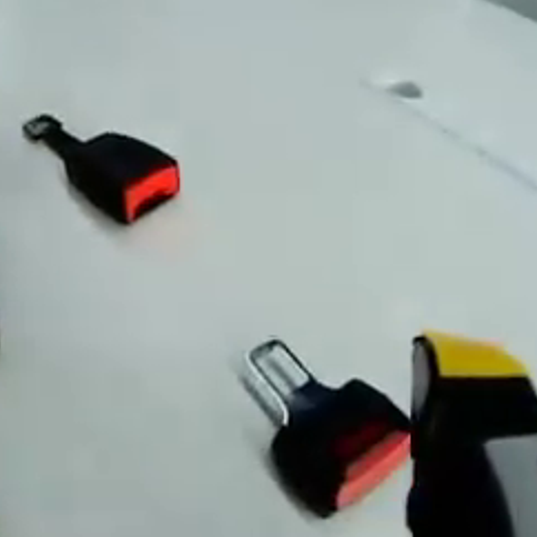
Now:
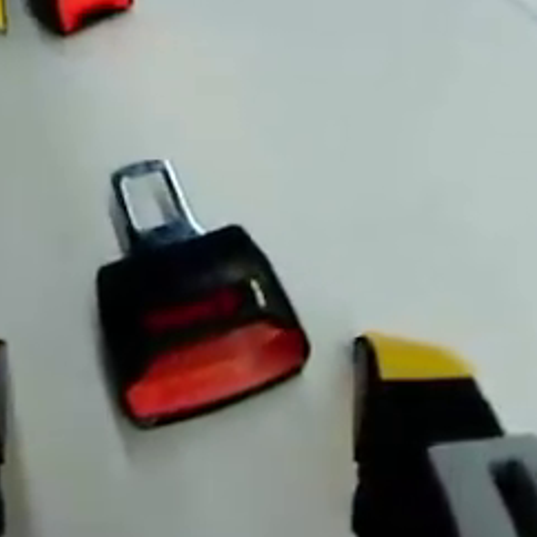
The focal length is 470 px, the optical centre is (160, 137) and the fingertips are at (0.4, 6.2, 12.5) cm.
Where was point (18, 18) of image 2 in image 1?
[63, 200]
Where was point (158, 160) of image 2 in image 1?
[276, 340]
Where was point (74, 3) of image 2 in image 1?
[136, 197]
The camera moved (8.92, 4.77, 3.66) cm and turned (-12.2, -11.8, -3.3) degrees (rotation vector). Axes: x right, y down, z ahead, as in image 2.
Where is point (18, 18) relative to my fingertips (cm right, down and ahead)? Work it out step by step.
In image 1: (63, 200)
Lens distortion: small
Corrected for the turn = (63, 200) rotated by (12.2, 11.8, 3.3) degrees = (161, 96)
Disparity in x = 161 − 18 = 143 px
Pixels from centre = 161 − 160 = 1 px
Depth = (focal length × move right − pixels from centre × move ahead) ÷ disparity = (470 × 8.92 − 1 × 3.66) ÷ 143 = (4192.4 − 3.66) ÷ 143 = 4188.74 ÷ 143 = 29.3 cm
Right of the camera ≈ -9.3 cm
Down from the camera ≈ -7.8 cm
From the fingertips = (right, down, depth) − fingertips = (-9.3, -7.8, 29.3) − (0.4, 6.2, 12.5) = (-9.7, -14.0, 16.8) cm
Between the fingers? no
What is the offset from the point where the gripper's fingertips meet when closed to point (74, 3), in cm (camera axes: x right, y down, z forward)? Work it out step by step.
In image 1: (136, 197)
Lens distortion: small
Corrected for the turn = (136, 197) rotated by (12.2, 11.8, 3.3) degrees = (233, 98)
Disparity in x = 233 − 74 = 159 px
Pixels from centre = 233 − 160 = 73 px
Depth = (focal length × move right − pixels from centre × move ahead) ÷ disparity = (470 × 8.92 − 73 × 3.66) ÷ 159 = (4192.4 − 267.18) ÷ 159 = 3925.22 ÷ 159 = 24.7 cm
Right of the camera ≈ -4.7 cm
Down from the camera ≈ -7.3 cm
From the fingertips = (right, down, depth) − fingertips = (-4.7, -7.3, 24.7) − (0.4, 6.2, 12.5) = (-5.1, -13.5, 12.2) cm
Between the fingers? no
